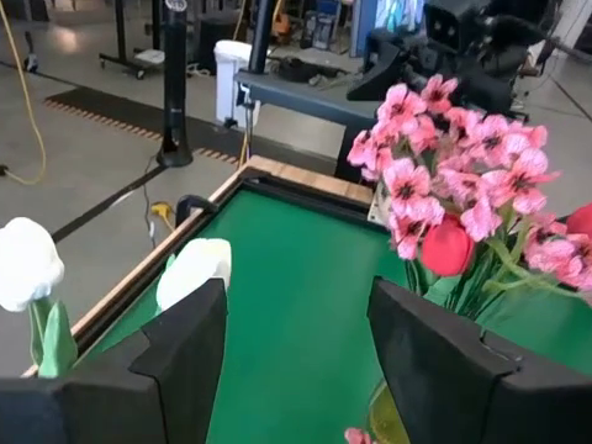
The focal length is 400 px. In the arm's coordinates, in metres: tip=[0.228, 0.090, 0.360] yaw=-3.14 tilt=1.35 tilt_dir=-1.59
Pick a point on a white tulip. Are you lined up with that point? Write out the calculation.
White tulip: at (20, 263)
Spot straight below the gripper: below the picture
Error right in the picture ~ -0.126 m
Error up in the picture ~ 0.073 m
Picture right, in the arm's axes = (cos(yaw), sin(yaw)) = (cos(-3.14), sin(-3.14)) = (-1.000, -0.002)
Picture up, in the arm's axes = (-sin(yaw), cos(yaw)) = (0.002, -1.000)
Move = error right * picture right + error up * picture up = -0.126 * (-1.000, -0.002) + 0.073 * (0.002, -1.000) = (0.126, -0.073) m
New position = tip + move = (0.228, 0.090) + (0.126, -0.073) = (0.354, 0.017) m
Length of the move = sqrt(0.126**2 + (-0.073)**2) = 0.146 m
Lined up (within 0.02 m)? 0.146 >= 0.02, so no
